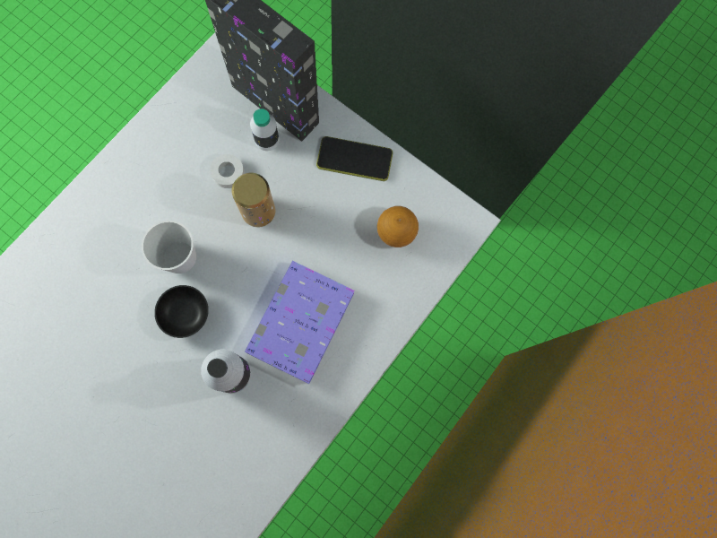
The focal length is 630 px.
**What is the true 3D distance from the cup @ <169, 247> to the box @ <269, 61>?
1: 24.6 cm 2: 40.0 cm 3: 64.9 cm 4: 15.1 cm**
2

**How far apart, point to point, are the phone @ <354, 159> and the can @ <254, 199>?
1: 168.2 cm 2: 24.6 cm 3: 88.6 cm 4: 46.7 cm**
2

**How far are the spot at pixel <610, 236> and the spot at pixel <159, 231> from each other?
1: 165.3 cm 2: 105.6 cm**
1

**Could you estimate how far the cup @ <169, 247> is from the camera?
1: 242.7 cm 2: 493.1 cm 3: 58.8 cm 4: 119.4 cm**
4

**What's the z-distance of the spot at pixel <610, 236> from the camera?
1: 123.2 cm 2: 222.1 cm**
2

